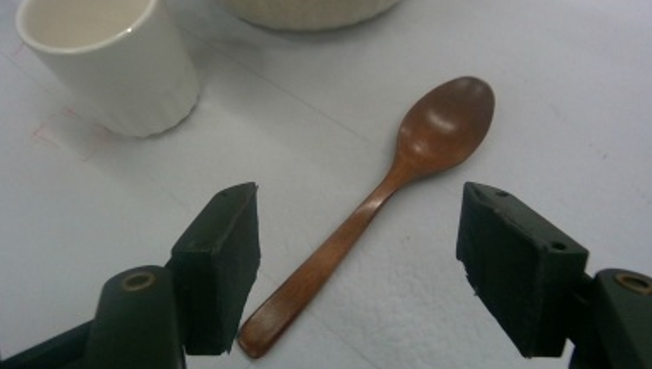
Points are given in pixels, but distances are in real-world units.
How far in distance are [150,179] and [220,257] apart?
0.509 ft

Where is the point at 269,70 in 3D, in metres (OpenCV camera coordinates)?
(-0.036, -0.073, 0.239)

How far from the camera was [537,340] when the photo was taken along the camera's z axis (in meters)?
0.071

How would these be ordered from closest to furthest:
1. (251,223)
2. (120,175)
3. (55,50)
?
(251,223), (55,50), (120,175)

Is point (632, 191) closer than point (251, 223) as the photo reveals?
No

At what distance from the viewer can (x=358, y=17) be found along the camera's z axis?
0.757 ft

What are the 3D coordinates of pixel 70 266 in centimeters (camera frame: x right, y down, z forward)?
(-12.7, 4.1, 18.3)

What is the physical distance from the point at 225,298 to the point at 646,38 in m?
0.312

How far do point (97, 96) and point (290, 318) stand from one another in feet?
0.463

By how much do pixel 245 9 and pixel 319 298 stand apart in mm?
179

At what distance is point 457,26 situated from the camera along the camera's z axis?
9.94 inches

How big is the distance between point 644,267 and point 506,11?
18.3 cm

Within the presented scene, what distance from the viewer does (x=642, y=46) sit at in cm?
24.1

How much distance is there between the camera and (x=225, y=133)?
21.7 centimetres

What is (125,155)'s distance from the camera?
0.696 feet

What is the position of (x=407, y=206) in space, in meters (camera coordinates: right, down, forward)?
(0.042, 0.012, 0.192)

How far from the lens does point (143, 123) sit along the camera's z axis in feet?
0.660

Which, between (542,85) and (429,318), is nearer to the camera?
(429,318)

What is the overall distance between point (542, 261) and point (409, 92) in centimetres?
17.4

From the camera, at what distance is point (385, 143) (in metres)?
0.210

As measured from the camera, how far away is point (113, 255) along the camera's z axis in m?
0.185

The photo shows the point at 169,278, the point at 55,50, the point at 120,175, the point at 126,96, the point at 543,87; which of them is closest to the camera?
the point at 169,278
